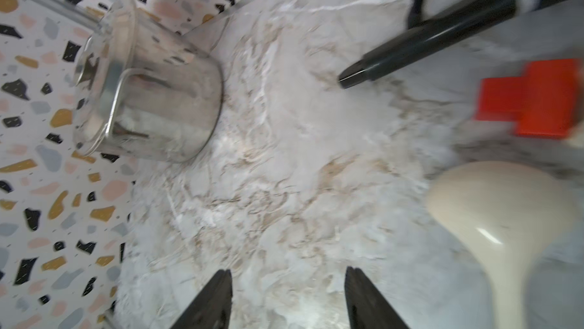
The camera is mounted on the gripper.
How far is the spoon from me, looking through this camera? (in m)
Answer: 0.157 m
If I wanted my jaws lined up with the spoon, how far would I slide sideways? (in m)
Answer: Right 0.155 m
